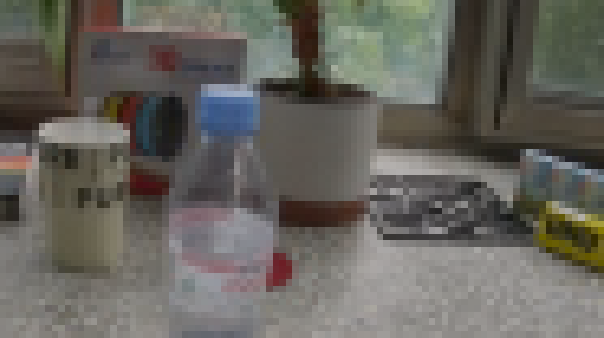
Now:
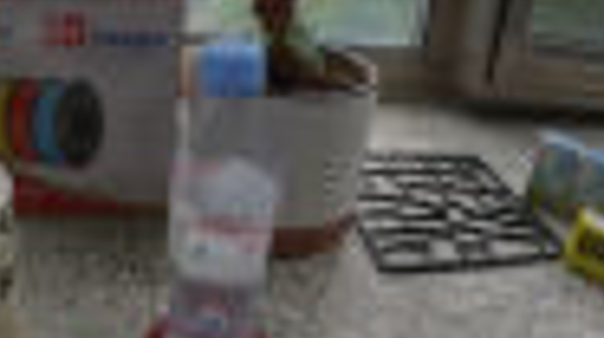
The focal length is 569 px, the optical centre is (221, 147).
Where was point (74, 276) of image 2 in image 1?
[159, 225]
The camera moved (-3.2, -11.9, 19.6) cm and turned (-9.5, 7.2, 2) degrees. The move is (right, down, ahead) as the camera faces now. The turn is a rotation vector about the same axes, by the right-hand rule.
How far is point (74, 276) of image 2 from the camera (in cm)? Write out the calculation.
Match in image 1: (159, 225)
Lens distortion: too large to triangulate
Depth by eye ≈ 44.6 cm
